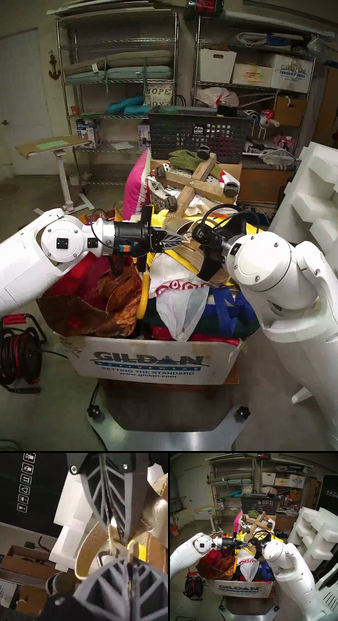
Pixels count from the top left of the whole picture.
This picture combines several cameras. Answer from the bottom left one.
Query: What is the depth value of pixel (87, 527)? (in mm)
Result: 1218 mm
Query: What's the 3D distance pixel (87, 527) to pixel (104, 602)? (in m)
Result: 1.132 m
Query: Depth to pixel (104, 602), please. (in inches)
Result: 3.5 in
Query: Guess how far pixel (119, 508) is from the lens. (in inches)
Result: 5.3 in
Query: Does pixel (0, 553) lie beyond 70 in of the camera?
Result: Yes
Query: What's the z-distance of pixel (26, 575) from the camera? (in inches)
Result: 109.9 in
